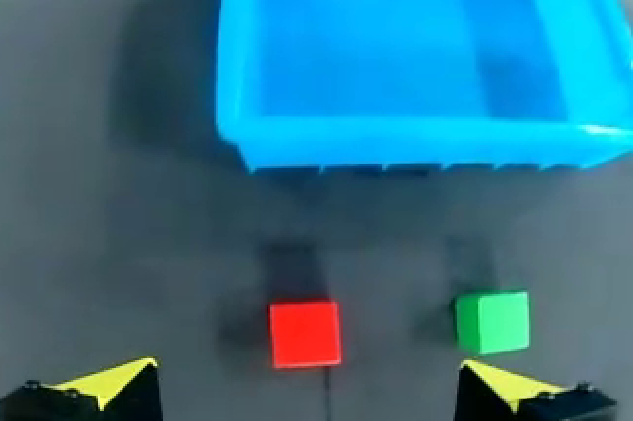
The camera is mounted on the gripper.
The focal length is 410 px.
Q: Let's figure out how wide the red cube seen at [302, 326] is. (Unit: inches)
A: approx. 1.2 in
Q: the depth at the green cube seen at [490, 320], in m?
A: approx. 0.182 m
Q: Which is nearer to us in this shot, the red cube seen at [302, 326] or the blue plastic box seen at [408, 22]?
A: the red cube
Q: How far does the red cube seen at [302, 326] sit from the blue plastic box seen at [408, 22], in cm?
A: approx. 19.3 cm
